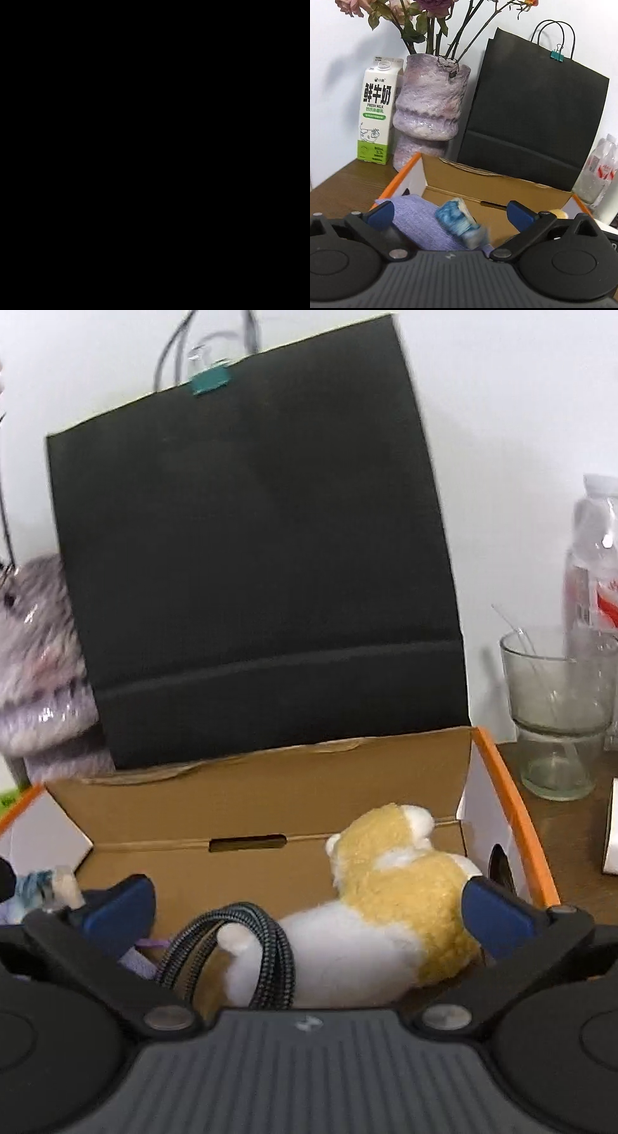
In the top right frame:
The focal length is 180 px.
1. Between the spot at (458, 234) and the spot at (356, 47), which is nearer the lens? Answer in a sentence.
The spot at (458, 234) is closer to the camera.
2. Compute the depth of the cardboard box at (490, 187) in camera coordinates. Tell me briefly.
326mm, roughly.
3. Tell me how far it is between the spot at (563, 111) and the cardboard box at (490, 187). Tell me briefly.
Estimated: 203mm.
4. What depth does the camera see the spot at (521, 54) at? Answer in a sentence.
I'd say 271mm.
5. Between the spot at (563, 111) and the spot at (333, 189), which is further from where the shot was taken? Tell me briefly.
The spot at (563, 111), by depth.
